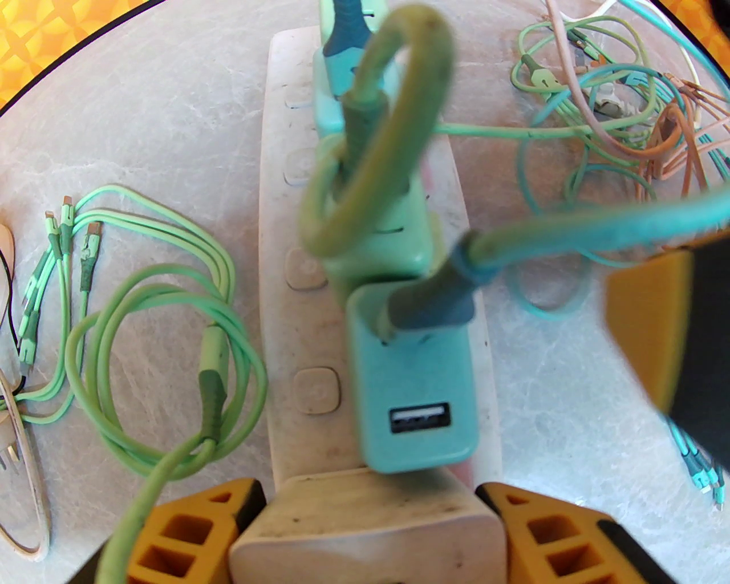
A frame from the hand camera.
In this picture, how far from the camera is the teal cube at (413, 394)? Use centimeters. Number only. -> 7.7
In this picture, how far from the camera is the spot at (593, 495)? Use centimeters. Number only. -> 13.5
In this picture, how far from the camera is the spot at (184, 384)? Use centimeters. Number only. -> 15.4
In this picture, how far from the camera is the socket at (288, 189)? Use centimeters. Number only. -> 13.6
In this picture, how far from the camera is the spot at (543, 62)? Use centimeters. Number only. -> 18.9
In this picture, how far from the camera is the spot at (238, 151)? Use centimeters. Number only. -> 17.8
